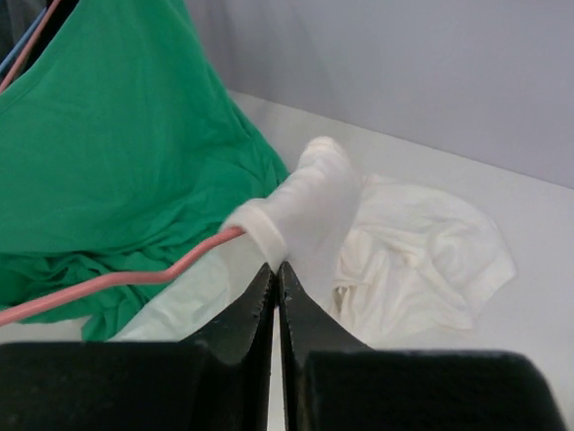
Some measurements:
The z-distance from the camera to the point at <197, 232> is 48.2 centimetres.
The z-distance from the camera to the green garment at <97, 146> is 35.7 centimetres.
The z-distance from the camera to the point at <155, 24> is 34.8 centimetres.
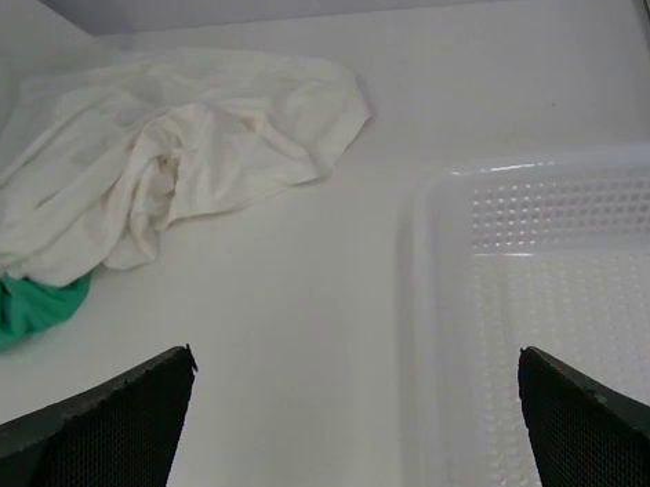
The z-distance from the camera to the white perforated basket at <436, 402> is 36.2 centimetres.
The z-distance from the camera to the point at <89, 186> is 56.5 centimetres.
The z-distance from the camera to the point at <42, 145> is 60.8 centimetres.
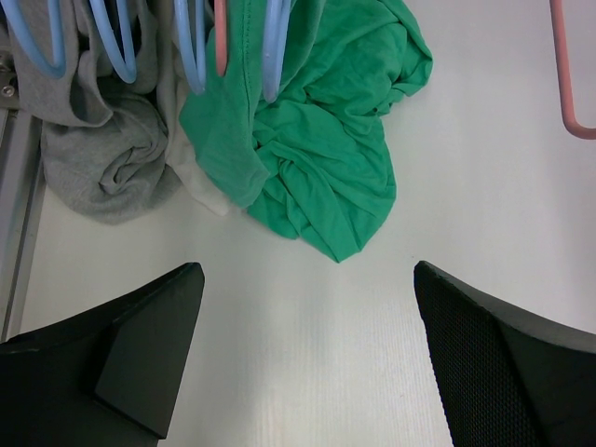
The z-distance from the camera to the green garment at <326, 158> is 39.3 centimetres.
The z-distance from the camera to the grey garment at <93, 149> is 32.9 centimetres.
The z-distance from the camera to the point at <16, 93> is 34.2 centimetres.
